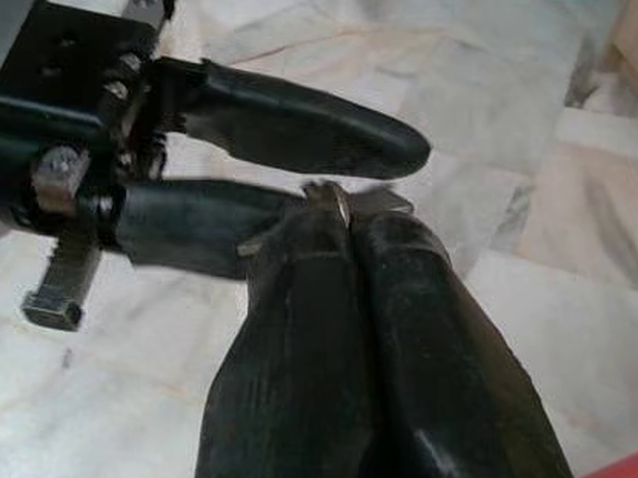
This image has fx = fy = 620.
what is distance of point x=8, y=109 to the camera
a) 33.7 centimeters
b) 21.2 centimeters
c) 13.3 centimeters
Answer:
c) 13.3 centimeters
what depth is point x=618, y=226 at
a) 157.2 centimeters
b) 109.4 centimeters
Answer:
b) 109.4 centimeters
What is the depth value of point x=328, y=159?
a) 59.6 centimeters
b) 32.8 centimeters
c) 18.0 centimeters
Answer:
c) 18.0 centimeters
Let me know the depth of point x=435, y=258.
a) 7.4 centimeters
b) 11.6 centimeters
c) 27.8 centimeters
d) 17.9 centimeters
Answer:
a) 7.4 centimeters
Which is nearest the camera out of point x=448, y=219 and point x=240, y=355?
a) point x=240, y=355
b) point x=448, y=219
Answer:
a) point x=240, y=355
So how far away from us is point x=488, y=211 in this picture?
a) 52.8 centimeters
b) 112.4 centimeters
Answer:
b) 112.4 centimeters
